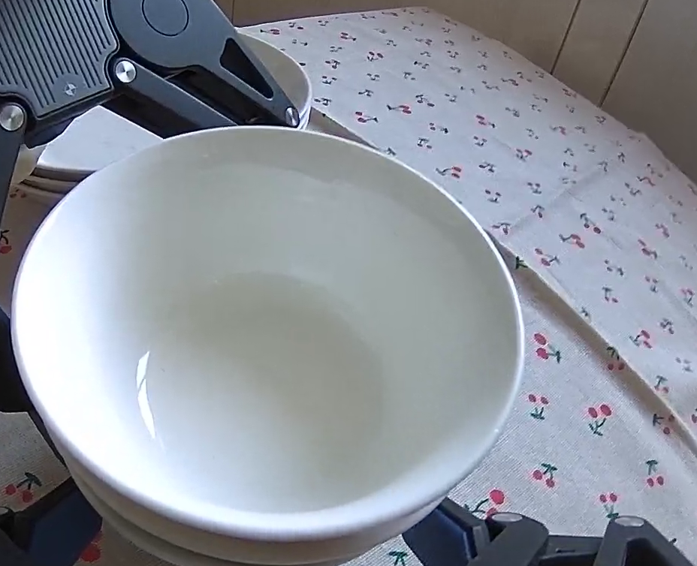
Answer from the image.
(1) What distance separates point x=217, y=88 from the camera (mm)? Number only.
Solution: 176
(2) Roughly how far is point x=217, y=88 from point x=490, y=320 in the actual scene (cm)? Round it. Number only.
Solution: 12
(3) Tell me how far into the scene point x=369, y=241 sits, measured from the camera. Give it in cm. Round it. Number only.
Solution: 15
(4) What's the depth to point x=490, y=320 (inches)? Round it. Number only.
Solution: 5
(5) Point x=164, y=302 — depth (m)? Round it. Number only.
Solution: 0.14
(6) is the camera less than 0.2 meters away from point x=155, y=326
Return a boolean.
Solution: True
